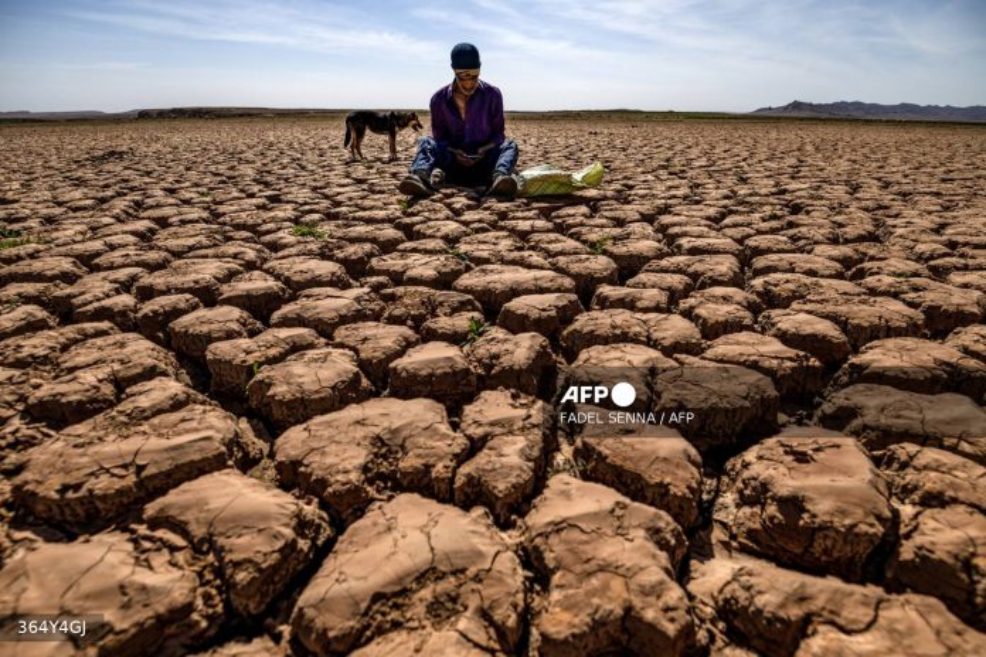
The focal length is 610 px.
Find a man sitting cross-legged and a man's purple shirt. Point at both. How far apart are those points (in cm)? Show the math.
Man sitting cross-legged: pixel (465, 136), depth ≈ 384.8 cm
Man's purple shirt: pixel (475, 118), depth ≈ 378.6 cm
Difference across the image ≈ 11.5 cm
Depth difference = 384.8 - 378.6 = 6.2 cm
Straight-line distance = √(difference across the image² + depth difference²) = √(11.5² + 6.2²) = 13.1 cm
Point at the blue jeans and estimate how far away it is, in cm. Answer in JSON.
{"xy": [461, 173], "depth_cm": 395.2}
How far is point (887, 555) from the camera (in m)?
1.355
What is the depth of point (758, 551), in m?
1.407
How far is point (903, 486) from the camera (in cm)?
145.5
